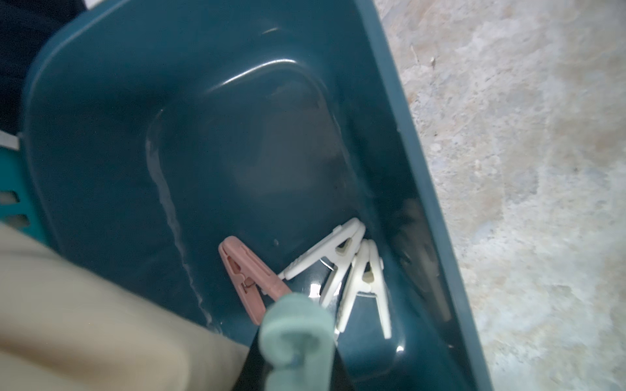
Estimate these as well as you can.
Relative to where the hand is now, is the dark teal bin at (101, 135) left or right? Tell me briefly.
From the hand's current position, the dark teal bin at (101, 135) is to the left.
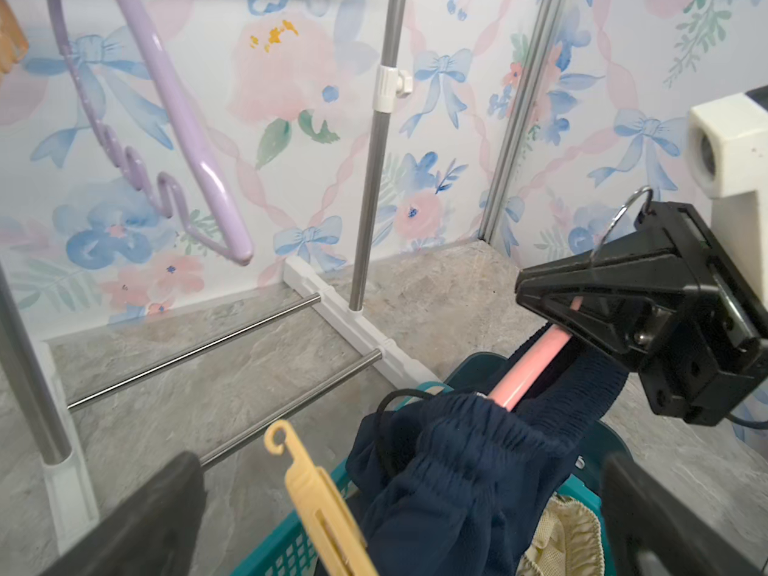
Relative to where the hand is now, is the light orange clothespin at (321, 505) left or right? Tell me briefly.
From the hand's current position, the light orange clothespin at (321, 505) is to the left.
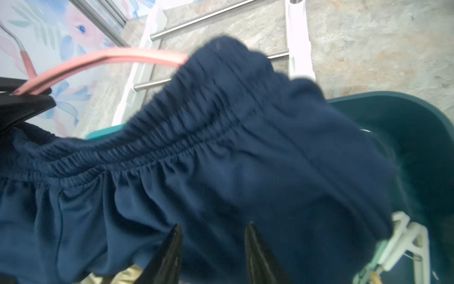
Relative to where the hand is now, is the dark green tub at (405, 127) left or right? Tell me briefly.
From the hand's current position, the dark green tub at (405, 127) is to the right.
